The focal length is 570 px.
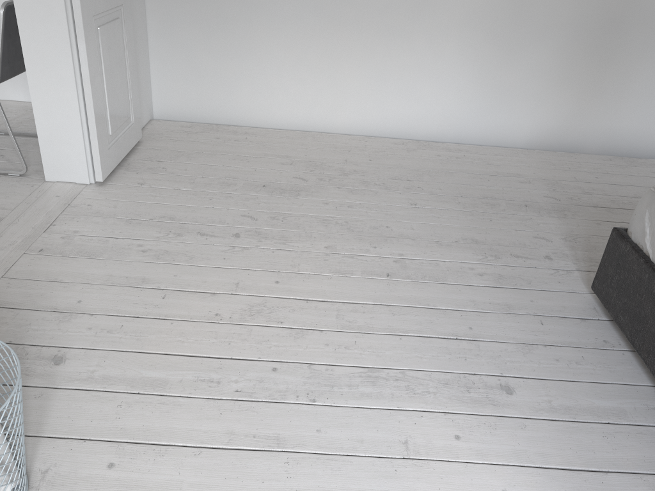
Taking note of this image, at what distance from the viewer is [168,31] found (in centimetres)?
352

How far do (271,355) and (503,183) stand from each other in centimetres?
199

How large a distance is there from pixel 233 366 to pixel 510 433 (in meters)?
0.84

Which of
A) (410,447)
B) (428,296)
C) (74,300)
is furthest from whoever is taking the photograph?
(428,296)

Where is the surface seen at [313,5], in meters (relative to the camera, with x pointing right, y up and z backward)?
(-0.09, 1.44, -3.44)

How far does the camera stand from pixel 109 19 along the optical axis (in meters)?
2.74

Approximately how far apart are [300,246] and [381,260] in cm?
35

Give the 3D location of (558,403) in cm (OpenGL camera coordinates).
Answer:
(71, -49, -173)

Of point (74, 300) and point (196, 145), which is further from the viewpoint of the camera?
point (196, 145)

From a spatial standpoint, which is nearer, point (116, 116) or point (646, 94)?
point (116, 116)

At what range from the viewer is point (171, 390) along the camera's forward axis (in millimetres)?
1650

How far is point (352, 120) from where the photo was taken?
379 cm

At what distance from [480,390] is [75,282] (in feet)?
4.81

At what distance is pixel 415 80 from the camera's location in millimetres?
3658

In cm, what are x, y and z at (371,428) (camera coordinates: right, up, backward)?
(12, -52, -159)

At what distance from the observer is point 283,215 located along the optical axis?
105 inches

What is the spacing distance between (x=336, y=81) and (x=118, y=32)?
138 cm

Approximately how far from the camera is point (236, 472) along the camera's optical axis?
143 cm

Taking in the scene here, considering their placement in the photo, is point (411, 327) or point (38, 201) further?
point (38, 201)

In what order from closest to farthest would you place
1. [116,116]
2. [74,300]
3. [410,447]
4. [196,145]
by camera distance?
[410,447] → [74,300] → [116,116] → [196,145]

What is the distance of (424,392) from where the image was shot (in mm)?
1728

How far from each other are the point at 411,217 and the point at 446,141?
1.30 meters

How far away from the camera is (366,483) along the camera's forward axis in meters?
1.43
